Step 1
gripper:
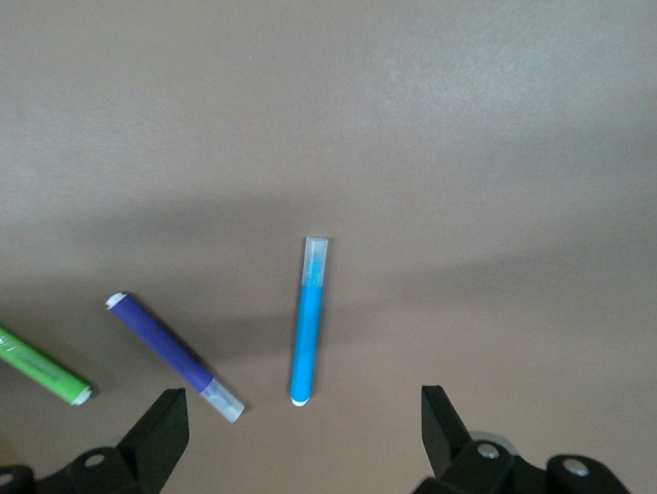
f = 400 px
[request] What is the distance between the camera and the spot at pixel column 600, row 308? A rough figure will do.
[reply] 0.30 meters
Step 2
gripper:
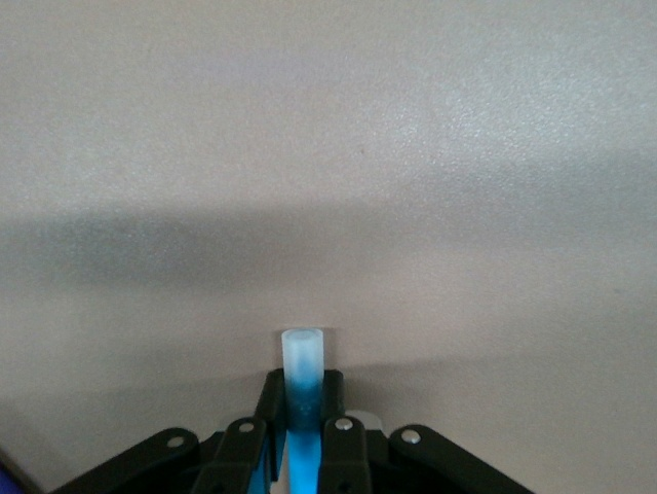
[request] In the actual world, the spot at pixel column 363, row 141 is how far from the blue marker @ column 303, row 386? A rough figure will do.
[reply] 0.09 meters
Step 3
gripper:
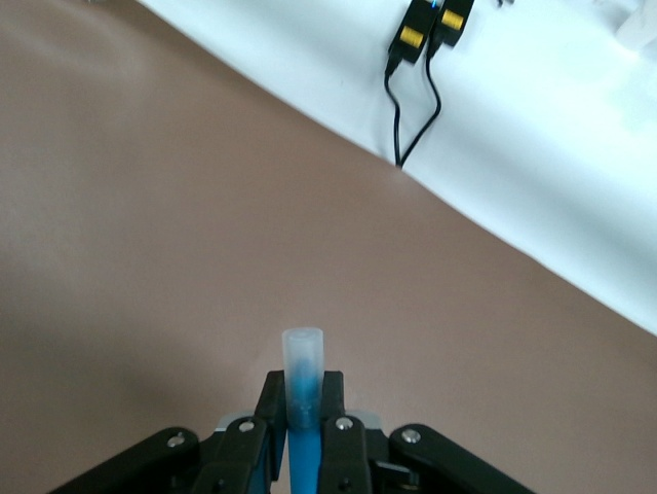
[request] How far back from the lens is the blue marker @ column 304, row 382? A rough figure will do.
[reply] 0.14 meters
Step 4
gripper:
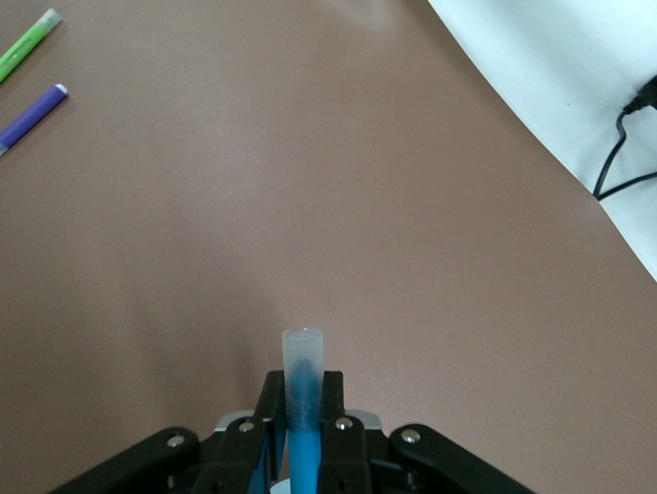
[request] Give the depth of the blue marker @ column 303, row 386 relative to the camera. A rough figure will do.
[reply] 0.14 meters
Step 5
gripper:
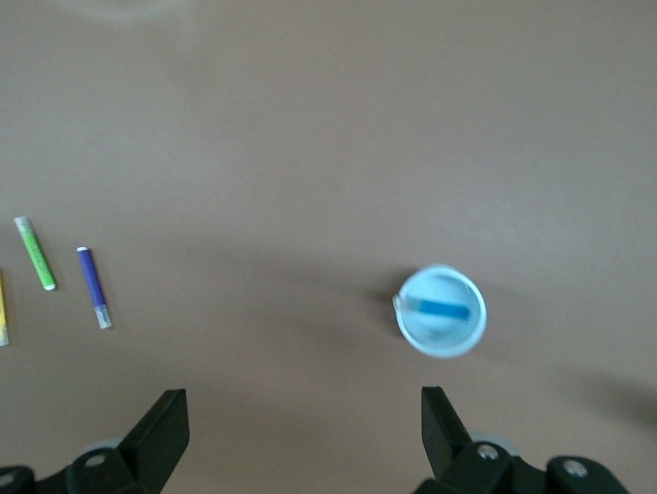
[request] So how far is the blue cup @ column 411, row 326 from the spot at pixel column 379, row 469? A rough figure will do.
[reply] 0.21 meters
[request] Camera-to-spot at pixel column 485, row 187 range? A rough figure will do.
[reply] 0.49 meters
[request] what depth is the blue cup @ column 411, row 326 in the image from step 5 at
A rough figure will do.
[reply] 0.47 meters
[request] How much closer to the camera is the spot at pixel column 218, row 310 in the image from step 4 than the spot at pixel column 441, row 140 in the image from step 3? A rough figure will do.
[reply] 0.15 meters
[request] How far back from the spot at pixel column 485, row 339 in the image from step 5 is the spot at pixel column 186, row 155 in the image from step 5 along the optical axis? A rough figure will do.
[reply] 0.09 meters
